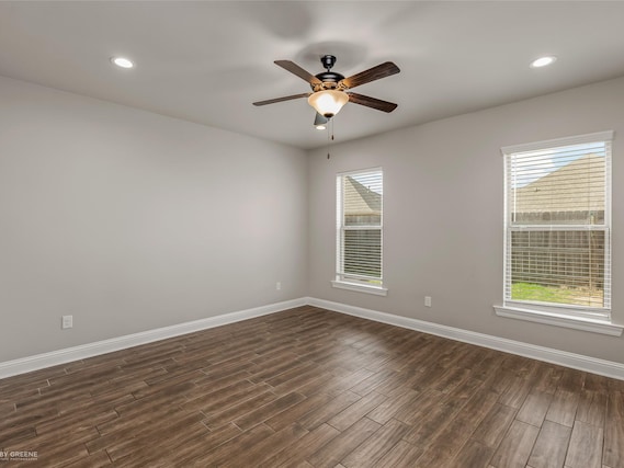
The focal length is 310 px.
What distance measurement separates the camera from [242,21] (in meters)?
2.09

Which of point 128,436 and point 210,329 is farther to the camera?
point 210,329

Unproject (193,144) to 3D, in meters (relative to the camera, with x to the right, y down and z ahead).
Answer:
(-1.58, -1.19, 4.11)

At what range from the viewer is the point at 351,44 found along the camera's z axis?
2.34 metres

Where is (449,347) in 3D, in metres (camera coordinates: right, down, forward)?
(1.57, 1.31, 3.59)

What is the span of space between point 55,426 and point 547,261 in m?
4.54

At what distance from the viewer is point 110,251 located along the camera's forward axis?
3.43 metres

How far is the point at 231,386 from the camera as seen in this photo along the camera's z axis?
2687 millimetres

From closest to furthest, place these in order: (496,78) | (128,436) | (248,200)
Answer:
(128,436), (496,78), (248,200)

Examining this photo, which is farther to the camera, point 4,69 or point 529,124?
point 529,124

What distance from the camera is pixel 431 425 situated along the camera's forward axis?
2170mm

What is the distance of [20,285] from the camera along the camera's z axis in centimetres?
291

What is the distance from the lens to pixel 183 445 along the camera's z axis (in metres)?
1.95

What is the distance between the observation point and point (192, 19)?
2064mm

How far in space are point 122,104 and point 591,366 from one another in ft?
18.2

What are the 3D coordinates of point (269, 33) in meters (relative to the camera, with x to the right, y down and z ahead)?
(-0.31, -1.43, 2.21)

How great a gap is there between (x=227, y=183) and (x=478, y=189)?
3.30m

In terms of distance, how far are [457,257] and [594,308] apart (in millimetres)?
1328

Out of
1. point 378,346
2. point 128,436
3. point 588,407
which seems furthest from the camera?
point 378,346

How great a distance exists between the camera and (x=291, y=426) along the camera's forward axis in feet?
7.03

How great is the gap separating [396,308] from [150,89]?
401 cm

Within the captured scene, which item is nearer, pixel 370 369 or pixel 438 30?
pixel 438 30

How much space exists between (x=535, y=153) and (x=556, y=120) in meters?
0.36
